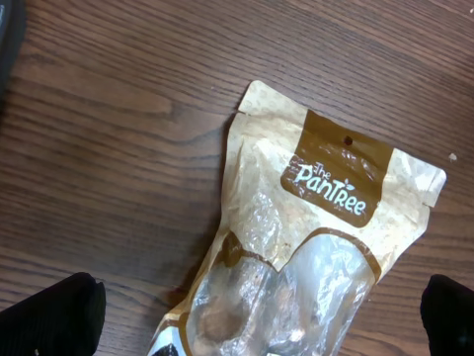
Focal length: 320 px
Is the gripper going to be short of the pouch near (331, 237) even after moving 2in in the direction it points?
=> yes
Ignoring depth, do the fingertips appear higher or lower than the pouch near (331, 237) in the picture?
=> The fingertips are lower in the picture.
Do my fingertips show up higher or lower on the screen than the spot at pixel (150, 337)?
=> The fingertips are higher in the 2D image.
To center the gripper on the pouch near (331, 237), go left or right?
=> Going by the photo, right.
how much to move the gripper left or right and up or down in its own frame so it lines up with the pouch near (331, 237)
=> Move 2.1in to the right and 2.3in down.
